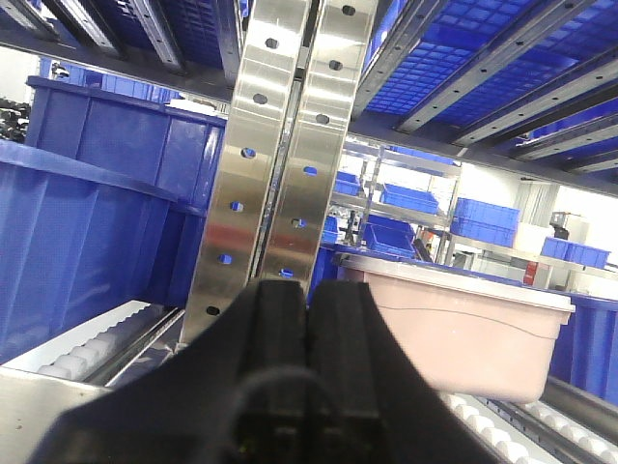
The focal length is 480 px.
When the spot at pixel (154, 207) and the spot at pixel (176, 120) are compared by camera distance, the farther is the spot at pixel (176, 120).
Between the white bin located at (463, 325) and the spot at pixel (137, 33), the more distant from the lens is the spot at pixel (137, 33).
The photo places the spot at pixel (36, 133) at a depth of 80.8 centimetres.
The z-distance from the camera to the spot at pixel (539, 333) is 60.2 centimetres.
